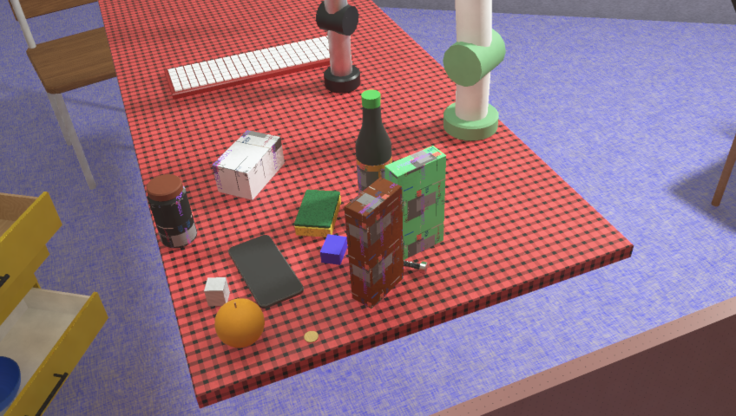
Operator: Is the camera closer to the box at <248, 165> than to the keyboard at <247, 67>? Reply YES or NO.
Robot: YES.
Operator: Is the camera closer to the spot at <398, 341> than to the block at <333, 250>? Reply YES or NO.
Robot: NO.
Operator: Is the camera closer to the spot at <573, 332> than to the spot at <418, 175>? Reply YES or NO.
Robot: NO.
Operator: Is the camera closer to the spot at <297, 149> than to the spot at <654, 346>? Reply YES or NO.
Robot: NO.
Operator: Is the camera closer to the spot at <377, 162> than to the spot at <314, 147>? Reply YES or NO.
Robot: YES.
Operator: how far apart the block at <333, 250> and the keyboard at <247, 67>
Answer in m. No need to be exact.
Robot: 0.7
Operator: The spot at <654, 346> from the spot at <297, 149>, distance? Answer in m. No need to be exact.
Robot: 0.8
